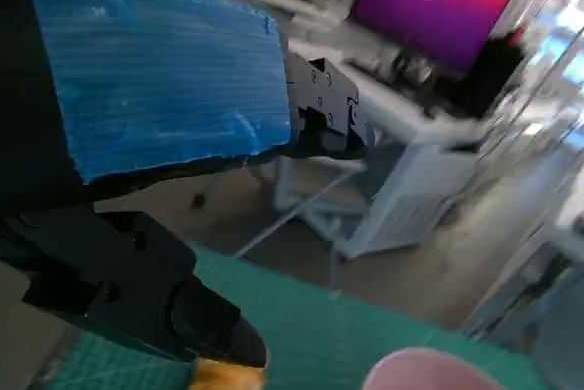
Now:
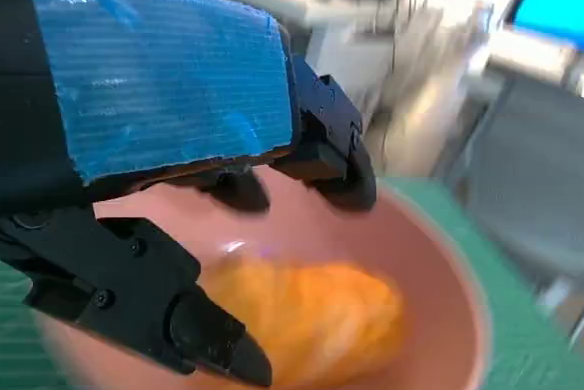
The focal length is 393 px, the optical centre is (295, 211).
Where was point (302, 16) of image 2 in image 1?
[409, 140]
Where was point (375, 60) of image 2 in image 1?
[457, 169]
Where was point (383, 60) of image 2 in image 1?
[465, 170]
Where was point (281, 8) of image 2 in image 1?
[392, 123]
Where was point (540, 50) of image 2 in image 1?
out of view
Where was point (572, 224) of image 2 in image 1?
out of view
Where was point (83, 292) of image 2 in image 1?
on the gripper
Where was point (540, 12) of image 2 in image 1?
out of view
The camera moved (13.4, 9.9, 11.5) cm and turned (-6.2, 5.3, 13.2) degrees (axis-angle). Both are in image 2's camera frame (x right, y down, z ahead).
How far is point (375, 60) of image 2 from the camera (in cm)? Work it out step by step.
Same point in image 1: (457, 169)
Lens distortion: small
Corrected for the turn = (457, 169) rotated by (6.2, -5.3, -13.2) degrees = (401, 96)
Shift in y = 96 - 60 = 36 px
Pixels from centre = 96 - 211 = -115 px
Depth = (focal length * move down - pixels from centre * move ahead) / shift = (393 * 9.9 - (-115) * 11.5) / 36 = (3890.7 - (-1322.5)) / 36 = 5213.2 / 36 = 144.8 cm
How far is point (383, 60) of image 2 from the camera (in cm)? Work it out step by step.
Same point in image 1: (465, 170)
Lens distortion: small
Corrected for the turn = (465, 170) rotated by (6.2, -5.3, -13.2) degrees = (409, 95)
Shift in y = 95 - 60 = 35 px
Pixels from centre = 95 - 211 = -116 px
Depth = (focal length * move down - pixels from centre * move ahead) / shift = (393 * 9.9 - (-116) * 11.5) / 35 = (3890.7 - (-1334)) / 35 = 5224.7 / 35 = 149.3 cm
